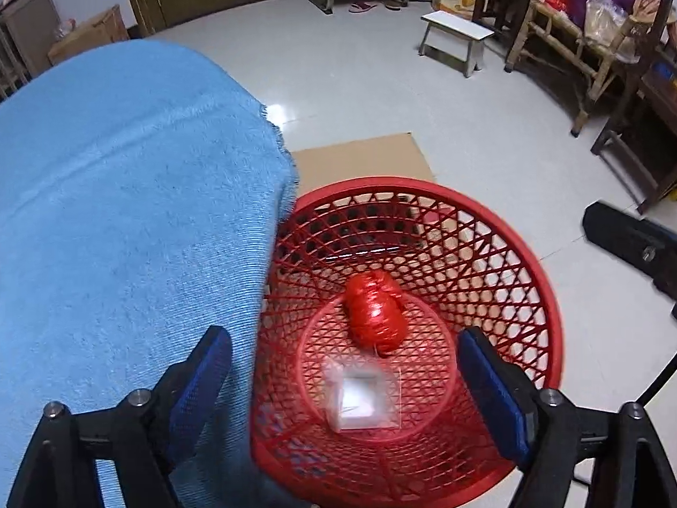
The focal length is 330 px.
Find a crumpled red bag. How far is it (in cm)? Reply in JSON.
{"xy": [374, 312], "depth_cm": 29.2}
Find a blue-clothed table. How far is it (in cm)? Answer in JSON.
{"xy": [118, 207], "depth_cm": 18.2}
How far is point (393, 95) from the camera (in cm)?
121.1
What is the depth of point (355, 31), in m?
1.530
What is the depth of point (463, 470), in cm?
16.4
